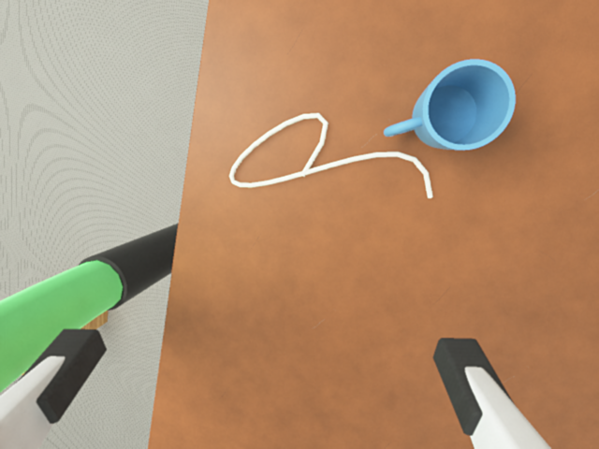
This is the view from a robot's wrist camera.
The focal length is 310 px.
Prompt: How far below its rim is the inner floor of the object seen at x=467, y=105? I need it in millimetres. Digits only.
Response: 72

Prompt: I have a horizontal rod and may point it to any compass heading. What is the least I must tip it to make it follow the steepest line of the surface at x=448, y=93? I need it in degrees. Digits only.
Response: 0

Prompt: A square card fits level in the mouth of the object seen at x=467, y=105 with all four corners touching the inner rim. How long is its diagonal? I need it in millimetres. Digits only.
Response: 71

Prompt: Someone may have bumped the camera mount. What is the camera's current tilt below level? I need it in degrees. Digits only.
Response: 74

